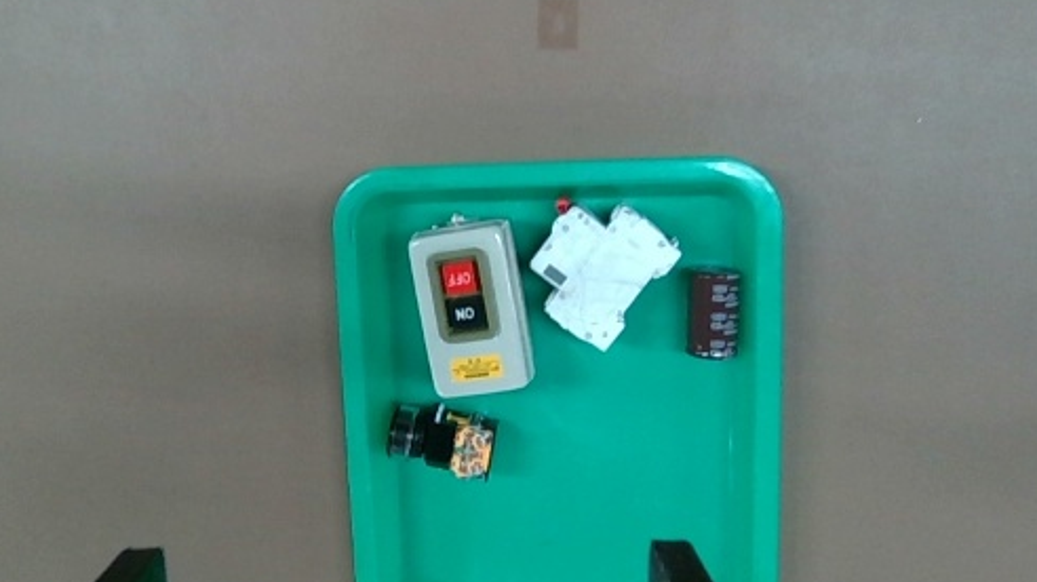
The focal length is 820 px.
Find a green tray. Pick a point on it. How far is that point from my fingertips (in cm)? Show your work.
Where the fingertips would meet: pixel (412, 560), depth ≈ 16.4 cm
Green tray: pixel (709, 433), depth ≈ 50.3 cm
Ahead = object depth - fingertip depth = 50.3 - 16.4 = 33.9 cm
Right of the fingertips ≈ 16.2 cm
Down from the fingertips ≈ 5.0 cm
Total distance = √(ahead² + right² + down²) = √(33.9² + 16.2² + 5.0²) = 37.9 cm
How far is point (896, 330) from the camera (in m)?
0.475
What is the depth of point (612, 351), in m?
0.506
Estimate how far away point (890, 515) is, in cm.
49.3
